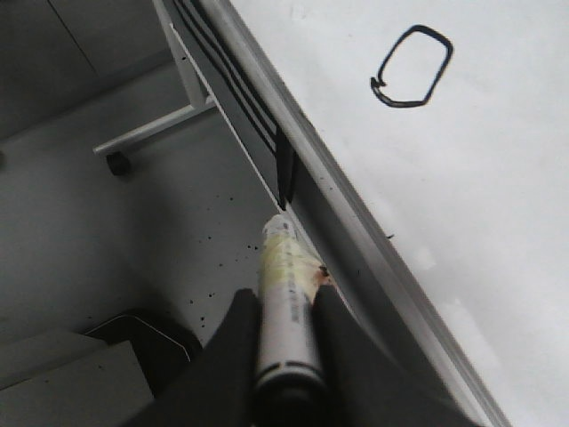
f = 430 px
point (397, 145) camera distance:
221 millimeters.
farther item, point (434, 391) vs point (1, 69):
Point (1, 69).
estimated depth of point (6, 320):
1085 millimeters.
point (481, 277) / point (1, 69) distance:
1152 millimeters.
point (402, 323) vs point (481, 277) nearer:
Point (481, 277).
point (402, 323) ↔ point (6, 320) distance:
1161 millimeters.
d(point (497, 125), point (397, 145)):
49 millimeters.
